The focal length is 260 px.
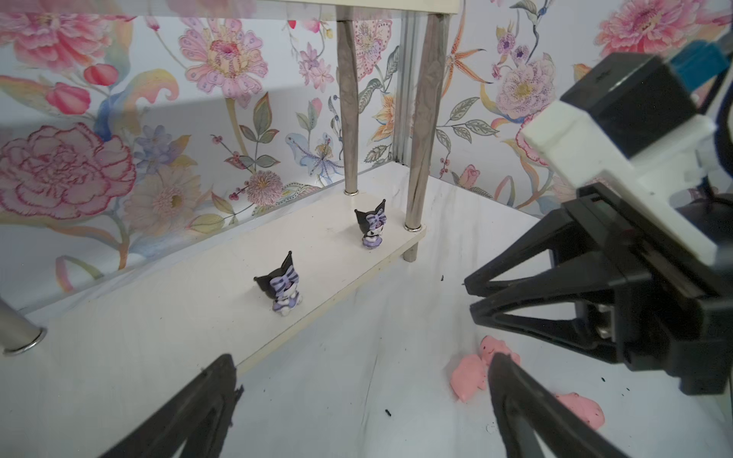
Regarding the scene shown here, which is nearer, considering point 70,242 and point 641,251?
point 641,251

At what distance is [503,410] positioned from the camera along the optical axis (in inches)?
3.39

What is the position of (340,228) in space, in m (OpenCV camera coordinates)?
(-0.038, 0.010, 0.434)

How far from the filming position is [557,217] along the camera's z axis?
16.9 cm

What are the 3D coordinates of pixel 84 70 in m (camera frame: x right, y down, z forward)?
(-0.398, -0.203, 0.368)

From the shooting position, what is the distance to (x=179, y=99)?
17.89 inches

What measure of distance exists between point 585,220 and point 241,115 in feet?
1.90

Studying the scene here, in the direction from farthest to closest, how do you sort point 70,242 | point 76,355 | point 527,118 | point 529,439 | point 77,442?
1. point 527,118
2. point 70,242
3. point 76,355
4. point 77,442
5. point 529,439

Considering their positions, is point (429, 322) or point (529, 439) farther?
point (429, 322)

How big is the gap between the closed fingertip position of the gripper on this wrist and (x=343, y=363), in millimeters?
257

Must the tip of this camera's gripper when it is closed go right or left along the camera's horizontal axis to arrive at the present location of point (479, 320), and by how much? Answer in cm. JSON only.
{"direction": "right", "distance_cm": 8.1}

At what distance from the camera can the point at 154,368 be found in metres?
0.25

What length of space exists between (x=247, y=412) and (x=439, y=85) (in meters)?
0.41

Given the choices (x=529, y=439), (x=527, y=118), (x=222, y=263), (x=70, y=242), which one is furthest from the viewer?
(x=527, y=118)

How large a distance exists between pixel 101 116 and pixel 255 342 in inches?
16.36

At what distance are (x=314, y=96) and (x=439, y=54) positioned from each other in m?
0.41

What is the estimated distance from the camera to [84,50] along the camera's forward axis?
36.1cm

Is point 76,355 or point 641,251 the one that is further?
point 76,355

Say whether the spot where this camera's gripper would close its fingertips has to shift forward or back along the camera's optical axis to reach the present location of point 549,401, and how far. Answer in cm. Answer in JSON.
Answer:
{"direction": "back", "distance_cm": 2.5}

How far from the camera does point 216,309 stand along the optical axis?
30.6cm

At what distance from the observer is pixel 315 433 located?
0.27 metres

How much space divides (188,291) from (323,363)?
0.630 ft

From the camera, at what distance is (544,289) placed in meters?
0.14

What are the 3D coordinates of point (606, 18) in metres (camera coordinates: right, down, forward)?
(0.433, -0.338, 0.456)

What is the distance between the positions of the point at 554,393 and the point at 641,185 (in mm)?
291

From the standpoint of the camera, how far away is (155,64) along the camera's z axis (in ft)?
1.37

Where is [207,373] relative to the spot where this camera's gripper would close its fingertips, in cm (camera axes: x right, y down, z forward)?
(-4.8, -0.6, -1.3)
